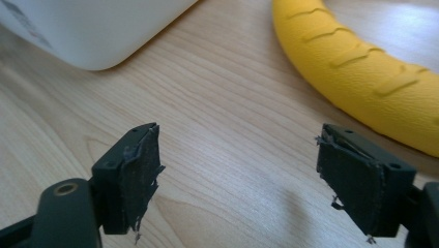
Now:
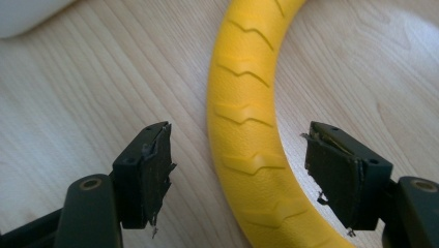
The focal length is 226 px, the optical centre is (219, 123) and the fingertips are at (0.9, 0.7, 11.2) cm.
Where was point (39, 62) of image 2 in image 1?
[134, 80]
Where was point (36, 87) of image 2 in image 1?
[135, 96]
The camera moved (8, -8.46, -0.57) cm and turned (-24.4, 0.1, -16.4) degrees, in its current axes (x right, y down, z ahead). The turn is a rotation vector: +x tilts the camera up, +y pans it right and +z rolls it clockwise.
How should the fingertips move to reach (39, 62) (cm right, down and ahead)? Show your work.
Match in image 1: (134, 80)
Lens distortion: small
Without the rotation = (134, 80) rotated by (24.4, -0.1, 16.4) degrees = (149, -66)
Parallax in y = -66 - 62 = -128 px
Pixels from centre = -66 - 123 = -189 px
Depth = (focal length × move down - pixels from centre × move ahead) / parallax = (226 × (-8.46) - (-189) × (-0.57)) / (-128) = (-1911.96 - 107.73) / (-128) = -2019.69 / (-128) = 15.8 cm
Right of the camera = (x - centre x) × depth / focal length = (39 - 219) × 15.8 / 226 = -12.6 cm
Down from the camera = (y - centre y) × depth / focal length = (62 - 123) × 15.8 / 226 = -4.3 cm
From the fingertips = (right, down, depth) - fingertips = (-12.6, -4.3, 15.8) - (0.9, 0.7, 11.2) = (-13.5, -5.0, 4.6) cm
Between the fingers? no
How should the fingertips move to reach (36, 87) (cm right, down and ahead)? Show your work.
Match in image 1: (135, 96)
Lens distortion: small
Without the rotation = (135, 96) rotated by (24.4, -0.1, 16.4) degrees = (147, -42)
Parallax in y = -42 - 87 = -129 px
Pixels from centre = -42 - 123 = -165 px
Depth = (focal length × move down - pixels from centre × move ahead) / parallax = (226 × (-8.46) - (-165) × (-0.57)) / (-129) = (-1911.96 - 94.05) / (-129) = -2006.01 / (-129) = 15.6 cm
Right of the camera ≈ -12.8 cm
Down from the camera ≈ -2.5 cm
From the fingertips = (right, down, depth) - fingertips = (-12.8, -2.5, 15.6) - (0.9, 0.7, 11.2) = (-13.7, -3.2, 4.4) cm
Between the fingers? no
